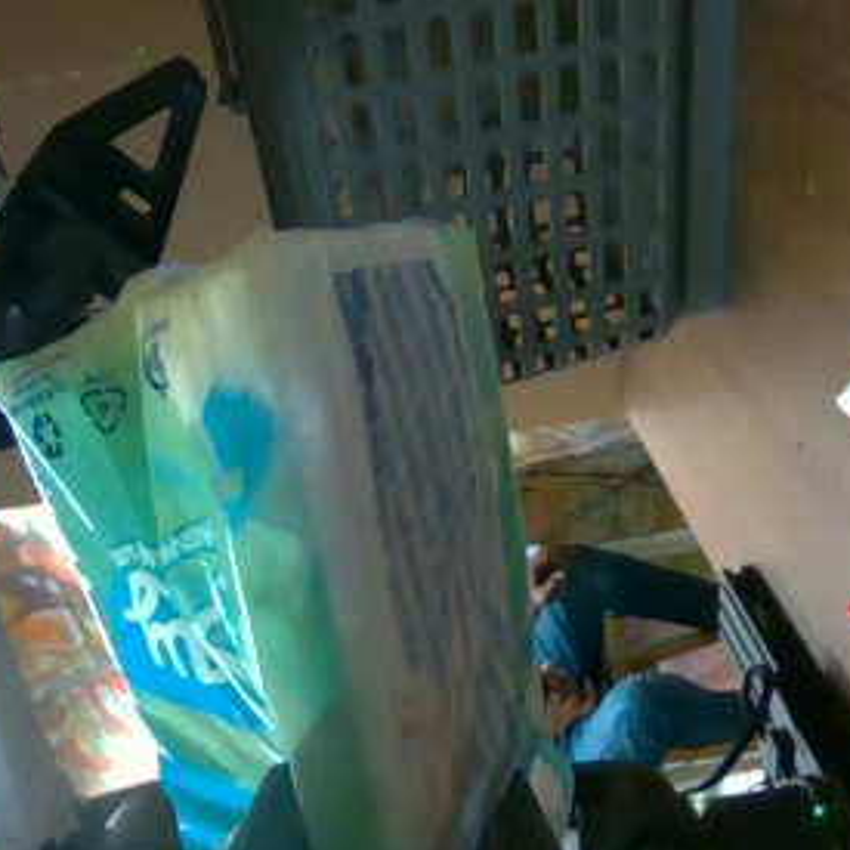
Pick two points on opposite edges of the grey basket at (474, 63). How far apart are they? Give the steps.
True span ≈ 27.9 cm
Opposite edges: (258, 139), (731, 139)
Span in the image = 731 - 258 = 473 px
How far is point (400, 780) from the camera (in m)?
0.074
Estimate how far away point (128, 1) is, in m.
0.775
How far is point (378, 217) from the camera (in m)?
0.576
